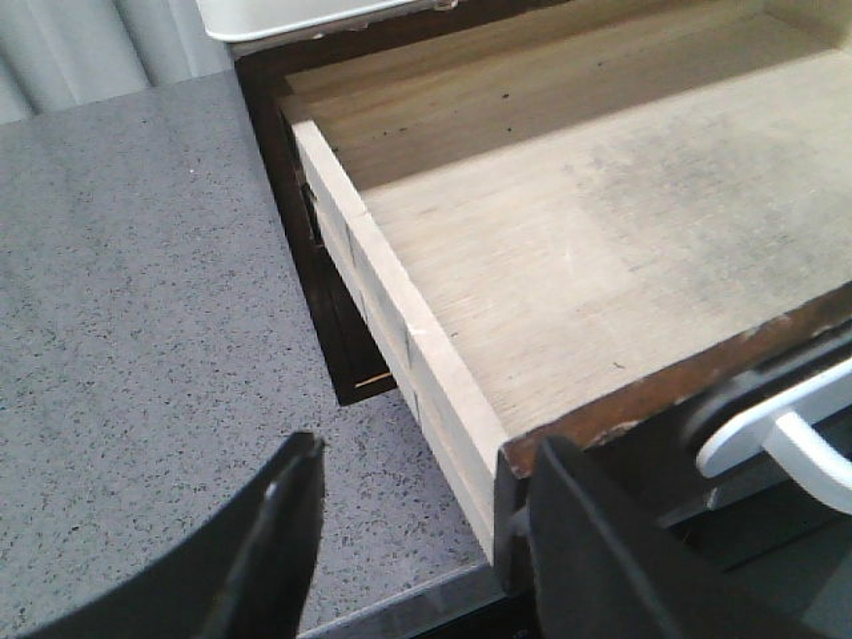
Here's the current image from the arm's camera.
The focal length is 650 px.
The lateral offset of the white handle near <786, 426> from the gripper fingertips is 9.3 cm right.
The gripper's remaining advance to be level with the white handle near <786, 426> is 4.8 cm.
